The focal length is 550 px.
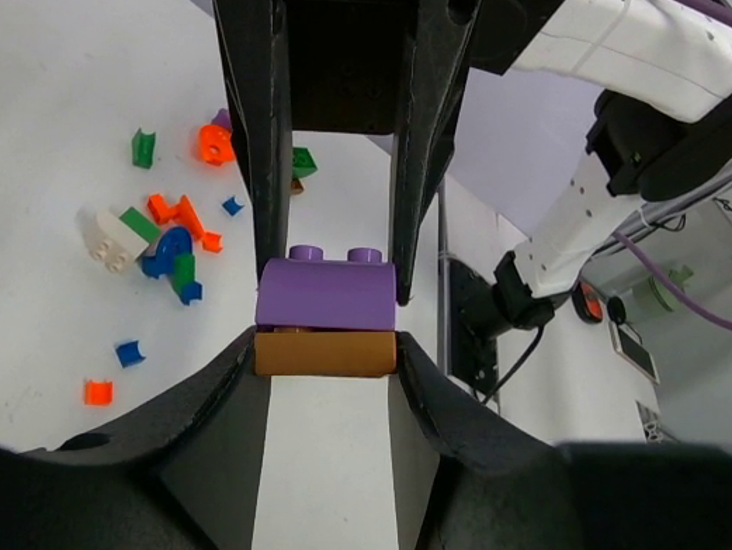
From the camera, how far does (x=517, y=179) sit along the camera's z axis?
92.4 cm

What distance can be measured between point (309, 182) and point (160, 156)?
192mm

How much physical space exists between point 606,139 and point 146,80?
1.497 ft

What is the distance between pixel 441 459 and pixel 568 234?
20.78 inches

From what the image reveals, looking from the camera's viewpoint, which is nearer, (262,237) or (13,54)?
(262,237)

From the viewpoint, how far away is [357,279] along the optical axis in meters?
0.13

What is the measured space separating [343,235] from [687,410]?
97.7 centimetres

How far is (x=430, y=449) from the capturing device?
0.234 ft

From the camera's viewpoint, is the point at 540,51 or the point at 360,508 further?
the point at 360,508

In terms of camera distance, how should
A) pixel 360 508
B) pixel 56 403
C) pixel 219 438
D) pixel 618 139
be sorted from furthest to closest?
pixel 360 508, pixel 618 139, pixel 56 403, pixel 219 438

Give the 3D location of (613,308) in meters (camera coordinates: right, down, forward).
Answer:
(0.506, 0.069, 1.134)

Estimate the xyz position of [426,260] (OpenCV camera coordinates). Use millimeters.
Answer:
(83, -19, 767)

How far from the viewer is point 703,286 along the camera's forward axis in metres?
1.15

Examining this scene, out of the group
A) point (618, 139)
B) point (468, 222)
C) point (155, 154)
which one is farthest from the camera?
point (468, 222)

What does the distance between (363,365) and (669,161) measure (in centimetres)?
38.7

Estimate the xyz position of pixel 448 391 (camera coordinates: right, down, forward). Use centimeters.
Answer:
(1.5, 2.1, 10.0)

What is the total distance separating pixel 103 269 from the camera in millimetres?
435

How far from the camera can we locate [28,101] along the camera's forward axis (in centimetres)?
46.3

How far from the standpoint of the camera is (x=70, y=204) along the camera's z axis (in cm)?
44.3

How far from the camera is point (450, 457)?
2.58 inches

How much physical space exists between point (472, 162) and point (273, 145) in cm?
79.9

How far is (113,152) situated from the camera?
0.50m

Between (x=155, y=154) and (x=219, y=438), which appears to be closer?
(x=219, y=438)
